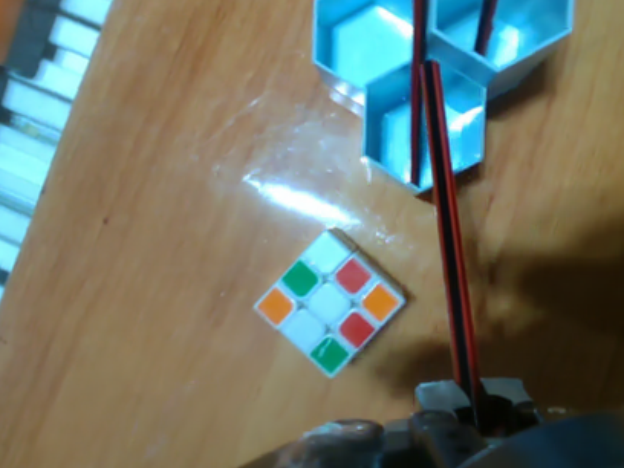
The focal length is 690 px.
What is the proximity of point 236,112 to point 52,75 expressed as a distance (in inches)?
4.42

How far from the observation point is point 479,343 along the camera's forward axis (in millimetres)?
396

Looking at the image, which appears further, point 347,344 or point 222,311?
point 222,311

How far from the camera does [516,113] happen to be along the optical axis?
1.278ft

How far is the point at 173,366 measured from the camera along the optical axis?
41.7 cm

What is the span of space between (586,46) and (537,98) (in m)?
0.04

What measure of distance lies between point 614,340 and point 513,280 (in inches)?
2.61

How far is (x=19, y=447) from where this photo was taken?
429 millimetres

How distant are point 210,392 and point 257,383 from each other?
0.095 feet

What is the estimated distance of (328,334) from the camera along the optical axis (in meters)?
0.35

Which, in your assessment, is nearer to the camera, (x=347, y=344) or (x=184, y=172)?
(x=347, y=344)

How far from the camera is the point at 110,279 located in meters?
0.42

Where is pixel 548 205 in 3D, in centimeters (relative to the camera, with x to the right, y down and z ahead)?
(13.5, -1.6, 38.9)

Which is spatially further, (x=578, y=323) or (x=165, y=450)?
(x=165, y=450)

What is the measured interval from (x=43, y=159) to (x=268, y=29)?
0.15m

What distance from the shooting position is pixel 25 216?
0.43 meters

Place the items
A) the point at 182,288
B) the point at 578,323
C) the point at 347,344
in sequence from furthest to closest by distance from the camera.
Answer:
1. the point at 182,288
2. the point at 578,323
3. the point at 347,344

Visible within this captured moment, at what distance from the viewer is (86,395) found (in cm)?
42.3

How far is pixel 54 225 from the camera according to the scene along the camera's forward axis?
1.385ft

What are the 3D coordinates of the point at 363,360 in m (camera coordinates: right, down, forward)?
(0.030, 0.074, 0.404)

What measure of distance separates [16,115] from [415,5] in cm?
26.0

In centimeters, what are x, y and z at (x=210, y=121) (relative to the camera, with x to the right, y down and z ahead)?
(-5.9, -6.6, 41.0)

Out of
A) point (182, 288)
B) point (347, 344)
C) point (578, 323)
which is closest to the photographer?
point (347, 344)
